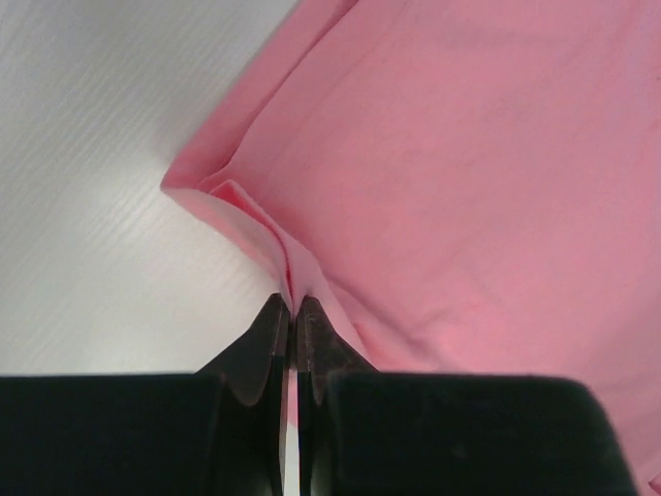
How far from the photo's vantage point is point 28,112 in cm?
16.1

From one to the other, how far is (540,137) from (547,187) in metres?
0.03

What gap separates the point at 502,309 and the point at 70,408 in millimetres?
294

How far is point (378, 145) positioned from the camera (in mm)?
211

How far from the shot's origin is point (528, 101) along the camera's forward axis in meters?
0.22

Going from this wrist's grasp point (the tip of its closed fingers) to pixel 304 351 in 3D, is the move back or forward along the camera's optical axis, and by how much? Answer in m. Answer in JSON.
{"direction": "back", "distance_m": 0.055}

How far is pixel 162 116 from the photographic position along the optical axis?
0.18 meters

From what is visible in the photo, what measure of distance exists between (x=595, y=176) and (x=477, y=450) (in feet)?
0.89

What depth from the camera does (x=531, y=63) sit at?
0.21 metres

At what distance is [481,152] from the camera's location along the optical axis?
22.9cm

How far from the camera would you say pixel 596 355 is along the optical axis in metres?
0.35

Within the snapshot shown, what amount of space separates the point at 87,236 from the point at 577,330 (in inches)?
12.69

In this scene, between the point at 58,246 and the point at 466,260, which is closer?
the point at 58,246

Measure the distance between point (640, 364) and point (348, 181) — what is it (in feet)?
1.04

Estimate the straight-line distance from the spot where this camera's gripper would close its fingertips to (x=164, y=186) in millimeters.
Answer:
84

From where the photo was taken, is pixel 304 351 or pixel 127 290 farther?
pixel 127 290

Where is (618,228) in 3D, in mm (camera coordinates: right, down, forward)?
(177, -12, 288)

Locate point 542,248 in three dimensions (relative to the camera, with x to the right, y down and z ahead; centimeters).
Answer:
(12.7, 0.0, 27.7)

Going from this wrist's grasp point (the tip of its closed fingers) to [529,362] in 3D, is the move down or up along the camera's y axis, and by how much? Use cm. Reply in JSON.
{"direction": "down", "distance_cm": 6.4}

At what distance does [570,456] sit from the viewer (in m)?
0.03

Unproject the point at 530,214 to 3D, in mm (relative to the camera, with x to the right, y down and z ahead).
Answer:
(112, -19, 260)

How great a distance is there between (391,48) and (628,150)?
0.16 metres

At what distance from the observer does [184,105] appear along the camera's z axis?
17.7cm

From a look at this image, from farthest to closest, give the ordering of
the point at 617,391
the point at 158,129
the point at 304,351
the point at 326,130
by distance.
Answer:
the point at 617,391 > the point at 326,130 > the point at 158,129 > the point at 304,351

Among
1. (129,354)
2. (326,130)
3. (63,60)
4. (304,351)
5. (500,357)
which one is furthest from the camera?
(500,357)

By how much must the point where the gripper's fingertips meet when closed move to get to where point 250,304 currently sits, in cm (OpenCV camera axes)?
(-2.9, 1.2, 8.8)
